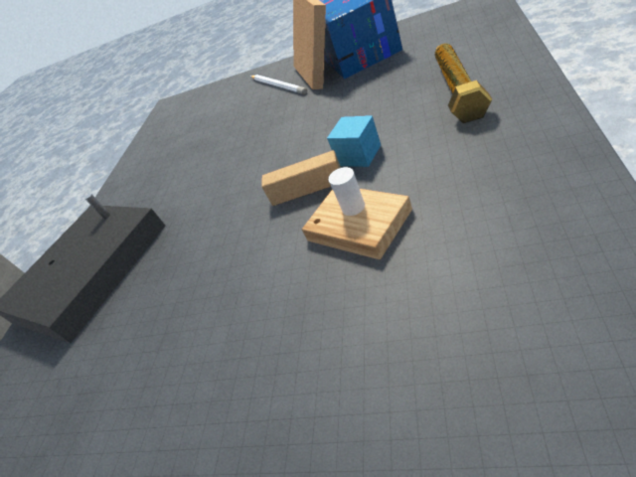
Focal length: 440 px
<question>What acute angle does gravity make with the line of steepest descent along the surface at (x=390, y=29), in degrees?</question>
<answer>0°</answer>
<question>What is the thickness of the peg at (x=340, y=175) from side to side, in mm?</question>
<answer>19 mm</answer>
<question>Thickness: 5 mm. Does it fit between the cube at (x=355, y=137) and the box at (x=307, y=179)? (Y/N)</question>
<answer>Y</answer>
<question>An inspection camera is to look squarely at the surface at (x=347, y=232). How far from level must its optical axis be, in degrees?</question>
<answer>90°</answer>
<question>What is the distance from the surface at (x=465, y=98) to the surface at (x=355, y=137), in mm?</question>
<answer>101 mm</answer>
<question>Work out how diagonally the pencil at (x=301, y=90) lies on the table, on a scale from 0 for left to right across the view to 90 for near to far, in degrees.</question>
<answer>51°</answer>
